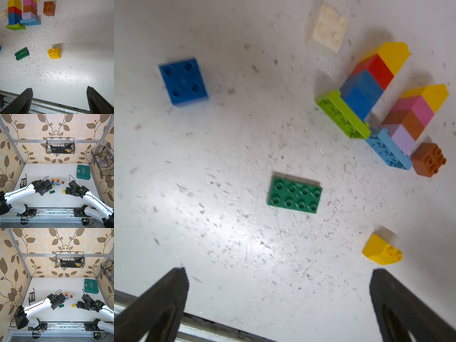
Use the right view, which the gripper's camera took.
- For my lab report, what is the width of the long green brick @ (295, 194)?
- 3.3 centimeters
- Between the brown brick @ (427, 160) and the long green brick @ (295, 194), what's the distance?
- 17.9 centimeters
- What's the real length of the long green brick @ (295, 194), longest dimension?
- 6.3 centimeters
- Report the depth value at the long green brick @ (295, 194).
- 22.2 centimeters
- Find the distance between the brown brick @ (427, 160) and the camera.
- 24.5 centimeters
